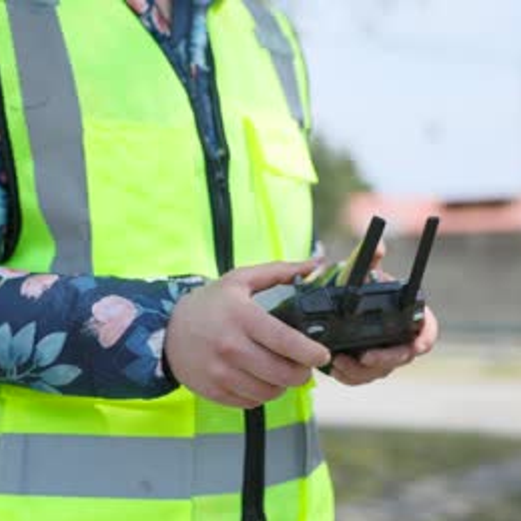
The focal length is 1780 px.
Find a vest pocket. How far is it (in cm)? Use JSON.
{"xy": [281, 183], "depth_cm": 187.7}
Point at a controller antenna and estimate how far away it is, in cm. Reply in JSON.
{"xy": [419, 261], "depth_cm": 155.2}
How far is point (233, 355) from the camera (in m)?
1.477
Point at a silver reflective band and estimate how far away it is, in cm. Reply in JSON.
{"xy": [121, 463], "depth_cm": 169.1}
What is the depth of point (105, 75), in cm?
173.7
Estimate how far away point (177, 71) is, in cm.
178.4
